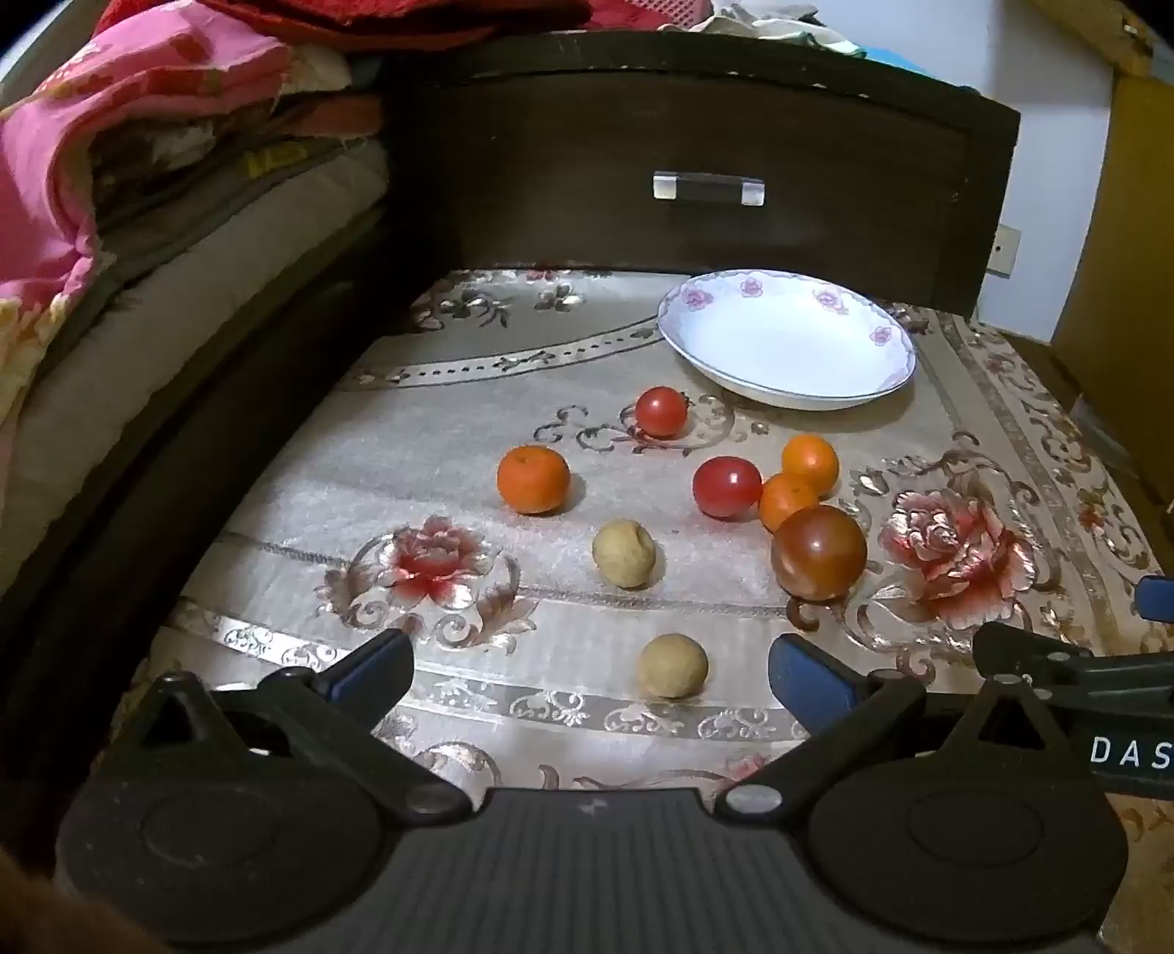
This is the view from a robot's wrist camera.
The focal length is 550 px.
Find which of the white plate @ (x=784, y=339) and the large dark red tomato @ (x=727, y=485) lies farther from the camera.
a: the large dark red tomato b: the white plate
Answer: b
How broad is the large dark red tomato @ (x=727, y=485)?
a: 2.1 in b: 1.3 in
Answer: b
